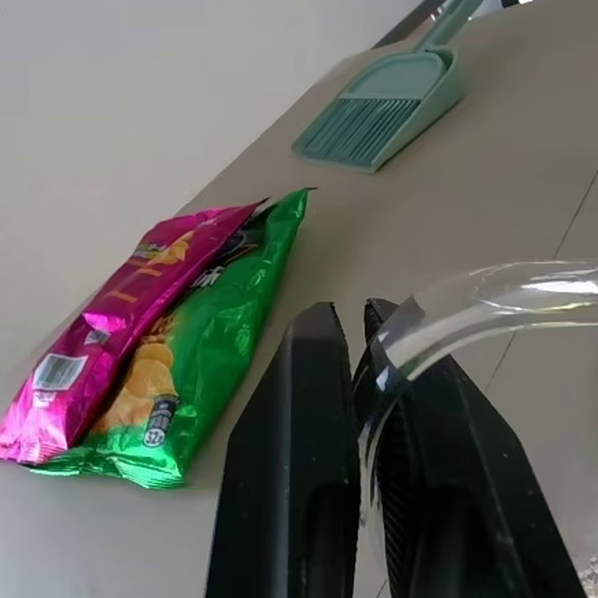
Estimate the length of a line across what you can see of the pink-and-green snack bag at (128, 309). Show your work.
Physical size ~ 20.8 cm
Edges: (14, 460), (203, 211)
Size in pixels = sqrt((203 - 14)**2 + (460 - 211)**2) = 313 px
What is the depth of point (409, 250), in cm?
29.5
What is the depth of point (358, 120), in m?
0.445
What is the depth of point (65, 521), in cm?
27.1
